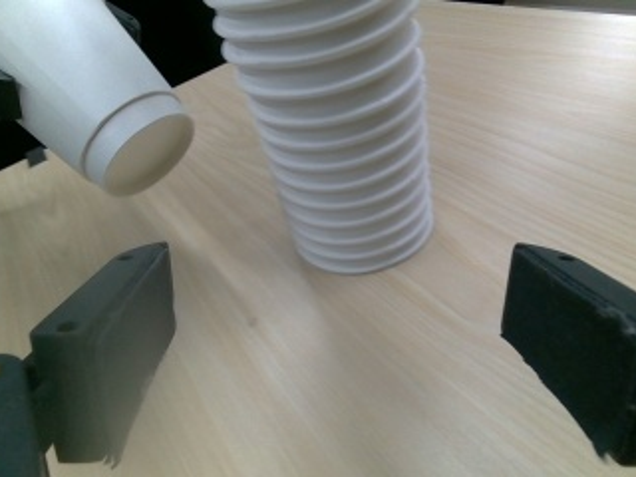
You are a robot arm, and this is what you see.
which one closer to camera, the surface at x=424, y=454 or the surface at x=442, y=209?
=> The surface at x=424, y=454, it seems.
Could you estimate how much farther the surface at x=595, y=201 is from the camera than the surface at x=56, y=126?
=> That's about 2.0 inches.
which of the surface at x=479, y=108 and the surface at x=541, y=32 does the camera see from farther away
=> It would be the surface at x=541, y=32.
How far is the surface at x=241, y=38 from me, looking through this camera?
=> Somewhere near 6.7 inches.
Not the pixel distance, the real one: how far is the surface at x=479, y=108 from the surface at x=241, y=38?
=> I get 9.4 inches.
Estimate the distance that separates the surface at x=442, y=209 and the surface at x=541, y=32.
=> About 10.9 inches.
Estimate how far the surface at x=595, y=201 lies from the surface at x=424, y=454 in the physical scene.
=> 6.8 inches
